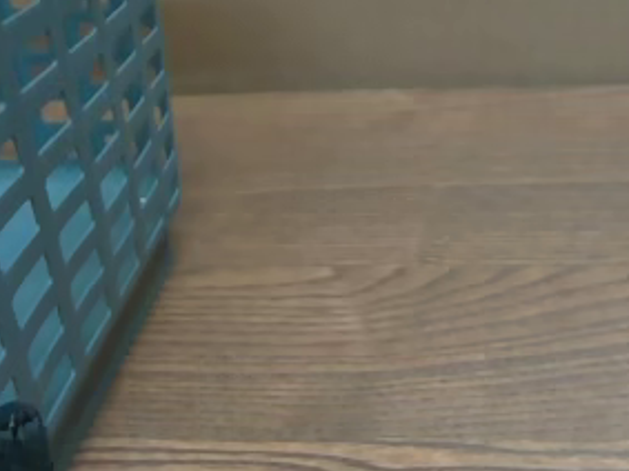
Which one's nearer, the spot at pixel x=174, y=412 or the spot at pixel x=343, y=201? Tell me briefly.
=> The spot at pixel x=174, y=412 sits closer.
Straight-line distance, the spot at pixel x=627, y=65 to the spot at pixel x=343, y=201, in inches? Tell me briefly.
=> The distance is about 11.4 inches.
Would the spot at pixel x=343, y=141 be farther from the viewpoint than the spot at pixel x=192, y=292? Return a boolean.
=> True
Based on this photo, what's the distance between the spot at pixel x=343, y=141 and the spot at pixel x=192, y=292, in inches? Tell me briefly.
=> Roughly 7.2 inches in a straight line.
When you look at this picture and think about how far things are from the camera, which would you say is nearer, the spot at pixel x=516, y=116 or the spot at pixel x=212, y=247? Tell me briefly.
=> Pretty sure it's the spot at pixel x=212, y=247.
